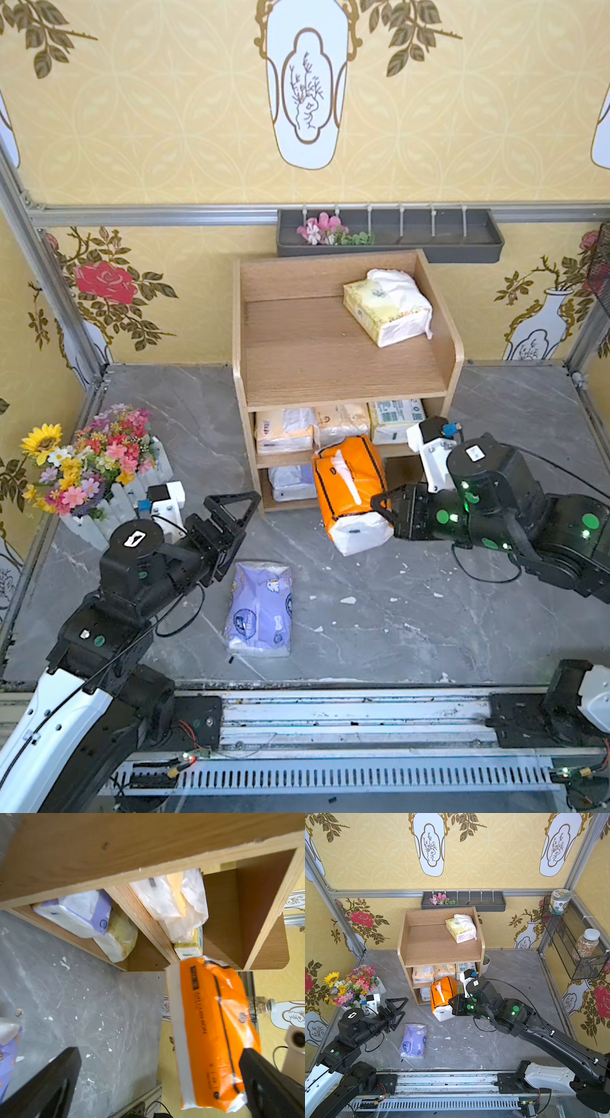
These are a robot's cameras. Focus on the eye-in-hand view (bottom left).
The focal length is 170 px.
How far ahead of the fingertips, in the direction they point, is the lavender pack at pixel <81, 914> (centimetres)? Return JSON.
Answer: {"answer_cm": 18.1}
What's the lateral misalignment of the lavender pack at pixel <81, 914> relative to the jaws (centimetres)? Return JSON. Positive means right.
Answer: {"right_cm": -10.7}
